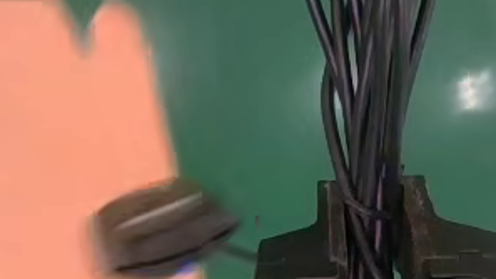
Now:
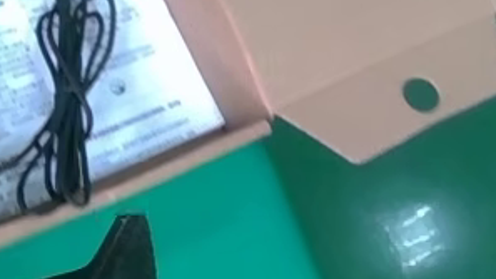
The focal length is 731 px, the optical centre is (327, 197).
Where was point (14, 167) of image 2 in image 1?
out of view
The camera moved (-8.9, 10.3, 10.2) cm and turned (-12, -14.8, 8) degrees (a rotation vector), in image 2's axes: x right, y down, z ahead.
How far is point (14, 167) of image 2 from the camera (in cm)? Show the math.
Same point in image 1: out of view, so can't triangulate
Depth by eye ≈ 36.3 cm
